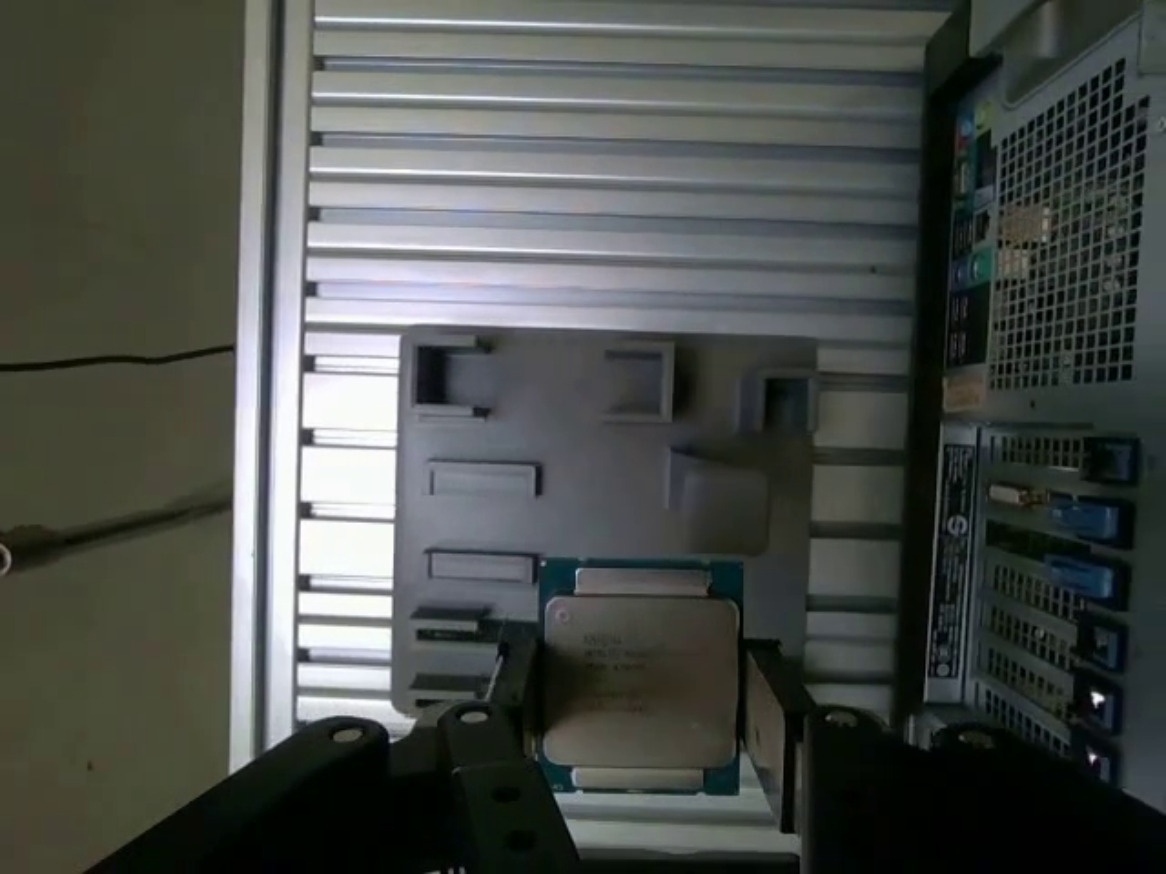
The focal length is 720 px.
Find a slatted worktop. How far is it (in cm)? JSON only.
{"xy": [602, 182], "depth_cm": 37.7}
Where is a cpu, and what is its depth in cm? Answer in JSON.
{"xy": [638, 672], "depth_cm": 15.7}
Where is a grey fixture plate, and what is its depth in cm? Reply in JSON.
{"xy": [602, 465], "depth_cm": 37.6}
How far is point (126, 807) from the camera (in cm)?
124.7
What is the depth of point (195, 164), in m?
1.196
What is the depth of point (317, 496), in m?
0.387
